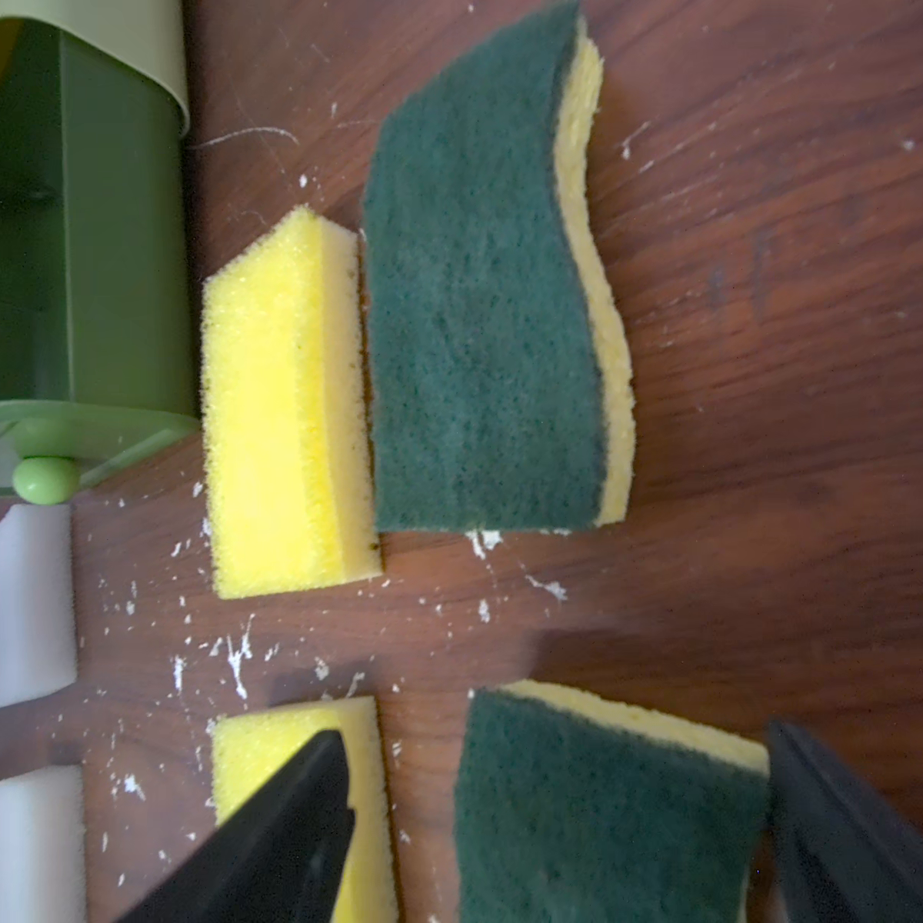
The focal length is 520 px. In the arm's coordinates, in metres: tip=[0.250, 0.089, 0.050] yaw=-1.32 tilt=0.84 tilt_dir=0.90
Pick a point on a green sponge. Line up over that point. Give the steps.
Green sponge: pixel (610, 816)
Spot straight below the gripper: (571, 740)
Gap right in the picture ≈ 0.007 m
Gap up in the picture ≈ -0.011 m
Picture right, in the arm's axes = (cos(yaw), sin(yaw)) = (cos(-1.32), sin(-1.32)) = (0.248, -0.969)
Picture up, in the arm's axes = (-sin(yaw), cos(yaw)) = (0.969, 0.248)
Move = gap right * picture right + gap up * picture up = 0.007 * (0.248, -0.969) + (-0.011) * (0.969, 0.248) = (-0.009, -0.010) m
New position = tip + move = (0.250, 0.089) + (-0.009, -0.010) = (0.241, 0.079) m
Length of the move = sqrt((-0.009)^2 + (-0.010)^2) = 0.013 m
Lined up already (within 0.02 m)? 0.013 < 0.02, so yes
